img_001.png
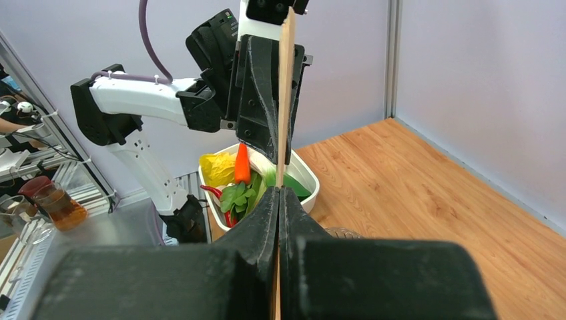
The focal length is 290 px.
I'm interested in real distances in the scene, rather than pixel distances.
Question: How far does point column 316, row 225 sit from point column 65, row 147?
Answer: Approximately 93.6 cm

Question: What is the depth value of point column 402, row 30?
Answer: Approximately 88.6 cm

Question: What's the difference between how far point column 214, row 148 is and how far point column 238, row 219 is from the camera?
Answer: Approximately 24.6 cm

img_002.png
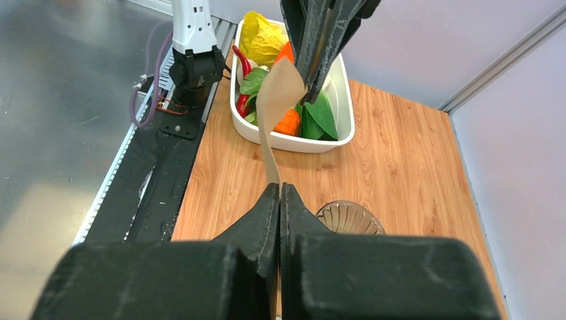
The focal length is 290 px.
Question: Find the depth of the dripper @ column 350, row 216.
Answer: Approximately 38.3 cm

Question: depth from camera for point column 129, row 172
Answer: Approximately 49.4 cm

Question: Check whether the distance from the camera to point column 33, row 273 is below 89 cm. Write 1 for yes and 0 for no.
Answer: 1

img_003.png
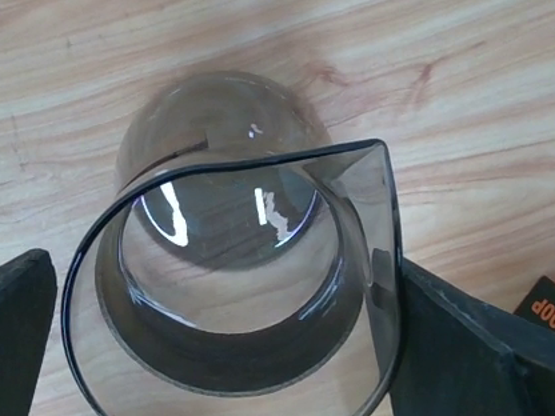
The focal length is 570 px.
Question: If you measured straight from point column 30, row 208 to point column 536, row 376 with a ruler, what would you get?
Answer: Approximately 21.4 cm

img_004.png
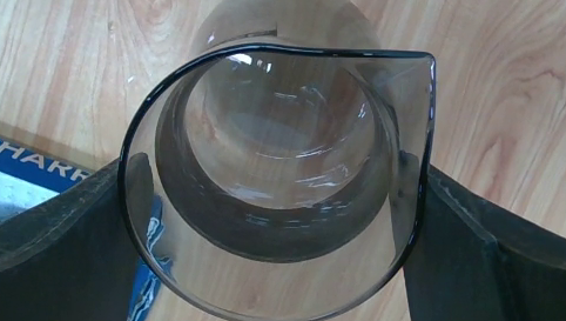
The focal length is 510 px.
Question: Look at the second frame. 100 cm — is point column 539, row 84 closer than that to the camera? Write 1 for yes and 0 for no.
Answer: 1

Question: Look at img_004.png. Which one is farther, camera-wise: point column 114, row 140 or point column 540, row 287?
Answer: Point column 114, row 140

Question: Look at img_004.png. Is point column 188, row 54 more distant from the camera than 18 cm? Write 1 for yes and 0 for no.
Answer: 1

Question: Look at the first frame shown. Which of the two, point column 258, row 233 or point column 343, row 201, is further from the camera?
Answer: Point column 343, row 201

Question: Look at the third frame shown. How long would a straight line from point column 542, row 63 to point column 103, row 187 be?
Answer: Approximately 18.7 cm

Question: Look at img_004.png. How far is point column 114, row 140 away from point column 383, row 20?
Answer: Approximately 15.2 cm

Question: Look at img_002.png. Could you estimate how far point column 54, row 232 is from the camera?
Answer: Approximately 41.8 cm

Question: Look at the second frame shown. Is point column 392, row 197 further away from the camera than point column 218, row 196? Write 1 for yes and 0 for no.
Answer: 1

